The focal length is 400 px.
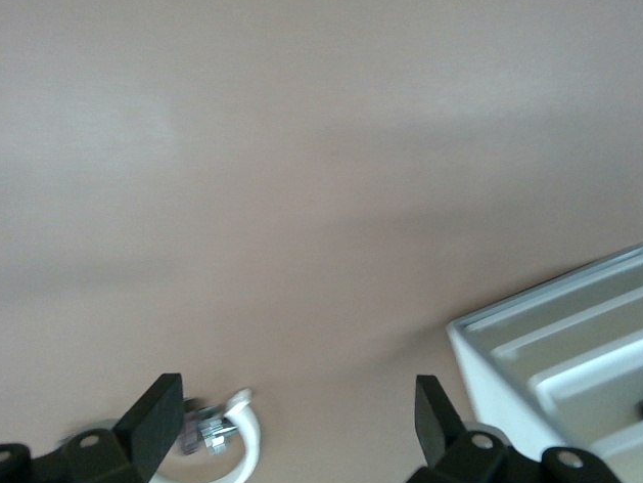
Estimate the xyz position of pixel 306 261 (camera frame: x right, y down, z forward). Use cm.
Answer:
(-1.8, 2.3, 45.8)

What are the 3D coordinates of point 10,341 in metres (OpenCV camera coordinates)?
(-0.347, 0.111, 0.439)

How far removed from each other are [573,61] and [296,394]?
506 millimetres

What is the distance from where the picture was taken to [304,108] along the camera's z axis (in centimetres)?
41.5

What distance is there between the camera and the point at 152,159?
409mm

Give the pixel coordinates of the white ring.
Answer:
(224,447)

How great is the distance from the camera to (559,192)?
0.475m

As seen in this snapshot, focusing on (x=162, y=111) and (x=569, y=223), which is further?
(x=569, y=223)

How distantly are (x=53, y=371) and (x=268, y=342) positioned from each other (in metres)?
0.249

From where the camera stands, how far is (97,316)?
1.458 feet

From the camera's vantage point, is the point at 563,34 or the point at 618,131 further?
the point at 618,131

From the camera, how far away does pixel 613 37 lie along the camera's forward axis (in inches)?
17.14

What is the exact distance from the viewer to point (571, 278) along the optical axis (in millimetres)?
496

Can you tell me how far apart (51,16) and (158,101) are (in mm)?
113

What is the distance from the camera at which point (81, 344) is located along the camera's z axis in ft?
1.476

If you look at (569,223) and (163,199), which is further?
(569,223)

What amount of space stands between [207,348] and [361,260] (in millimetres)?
211

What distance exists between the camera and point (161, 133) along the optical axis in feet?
1.324
